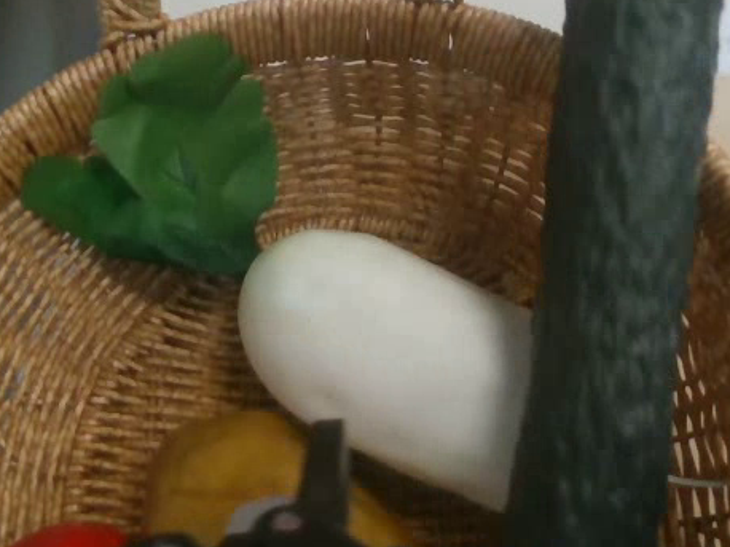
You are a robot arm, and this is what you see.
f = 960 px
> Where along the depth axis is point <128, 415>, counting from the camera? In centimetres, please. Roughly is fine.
Roughly 32 centimetres
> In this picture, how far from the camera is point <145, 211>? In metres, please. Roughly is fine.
Roughly 0.31 metres
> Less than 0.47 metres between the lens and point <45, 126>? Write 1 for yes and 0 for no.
1
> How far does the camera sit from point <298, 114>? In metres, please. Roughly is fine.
Roughly 0.33 metres
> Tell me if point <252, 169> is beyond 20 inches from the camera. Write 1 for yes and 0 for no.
0
